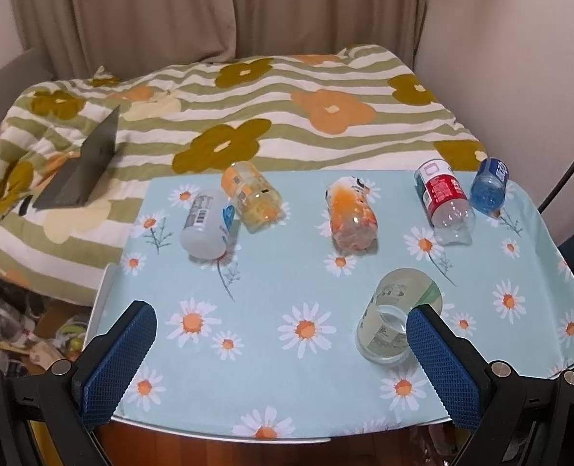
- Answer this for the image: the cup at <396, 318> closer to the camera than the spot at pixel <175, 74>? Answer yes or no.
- yes
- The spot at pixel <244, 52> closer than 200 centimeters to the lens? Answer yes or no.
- yes
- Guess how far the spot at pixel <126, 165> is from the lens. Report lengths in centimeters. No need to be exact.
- Close to 82 centimeters.
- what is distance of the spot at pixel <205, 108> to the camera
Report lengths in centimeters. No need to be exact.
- Maybe 100 centimeters.
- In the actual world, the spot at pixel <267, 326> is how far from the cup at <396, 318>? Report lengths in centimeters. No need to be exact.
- Estimated: 16 centimeters.
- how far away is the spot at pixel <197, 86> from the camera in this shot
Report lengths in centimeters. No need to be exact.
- The depth is 111 centimeters.
